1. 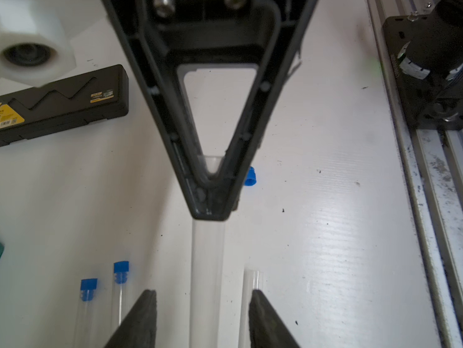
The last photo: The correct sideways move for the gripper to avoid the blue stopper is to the right.
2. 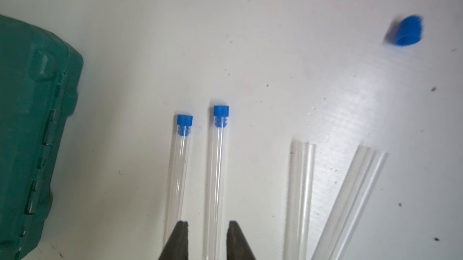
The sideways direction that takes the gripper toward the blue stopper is right.
